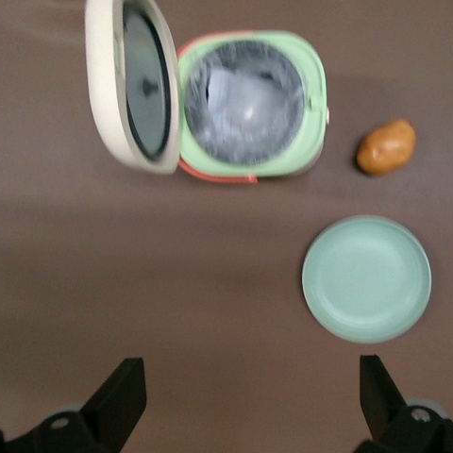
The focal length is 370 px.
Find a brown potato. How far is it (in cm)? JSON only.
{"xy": [389, 145], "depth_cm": 51.2}
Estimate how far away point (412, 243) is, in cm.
56.2
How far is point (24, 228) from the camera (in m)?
0.651
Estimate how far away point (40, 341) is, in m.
0.662
